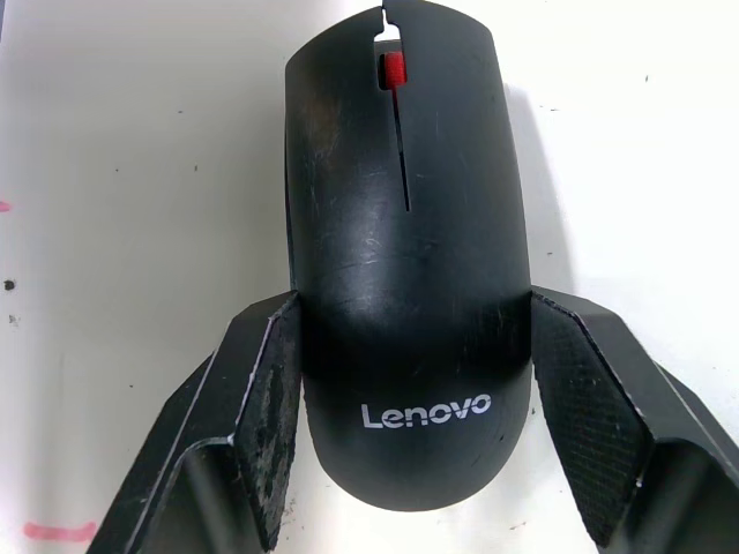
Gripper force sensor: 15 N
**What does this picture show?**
A scuffed black Lenovo computer mouse with a red scroll wheel sits between two dark gripper fingers over a white, marked surface.

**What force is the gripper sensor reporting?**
15 N

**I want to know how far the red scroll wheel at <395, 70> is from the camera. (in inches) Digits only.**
3.7

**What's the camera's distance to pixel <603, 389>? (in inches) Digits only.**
2.5

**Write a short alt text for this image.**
A black Lenovo mouse between the fingers of a gripper, above a white surface.

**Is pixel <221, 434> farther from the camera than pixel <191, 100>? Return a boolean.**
False

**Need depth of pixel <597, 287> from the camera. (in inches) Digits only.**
4.8

